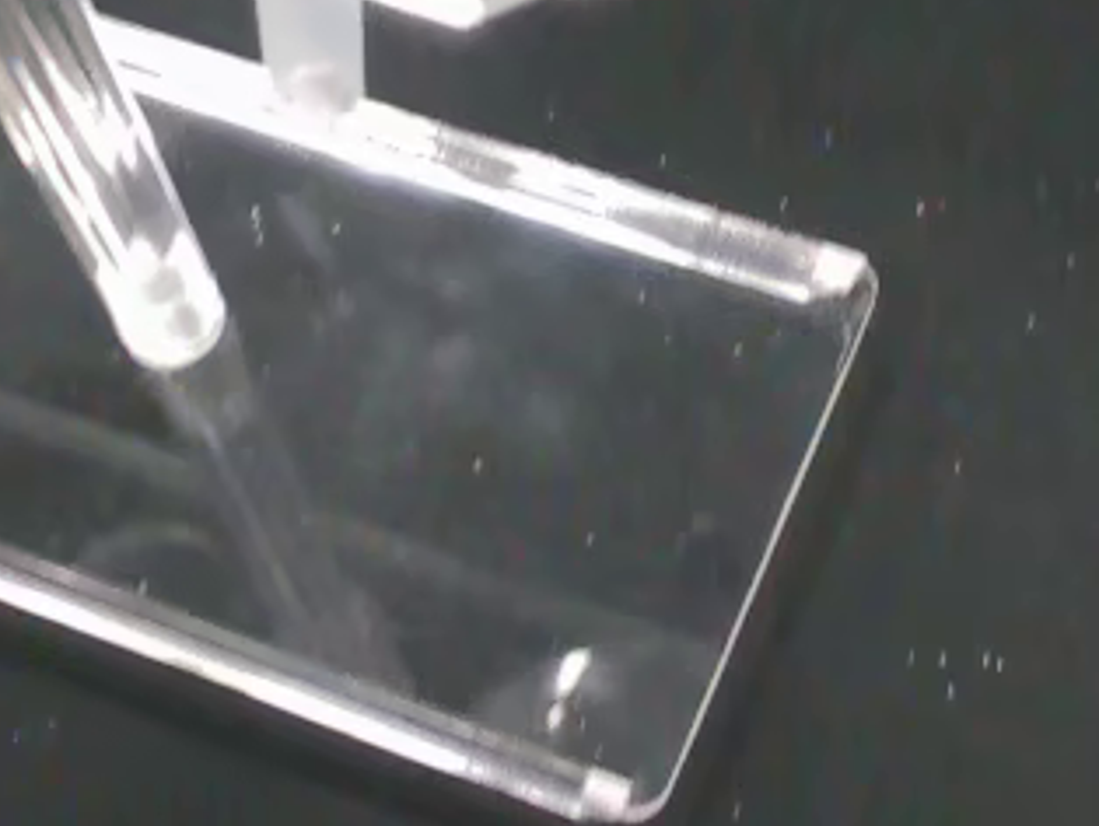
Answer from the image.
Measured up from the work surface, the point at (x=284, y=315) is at 0.0cm.
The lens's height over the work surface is 28.4cm.
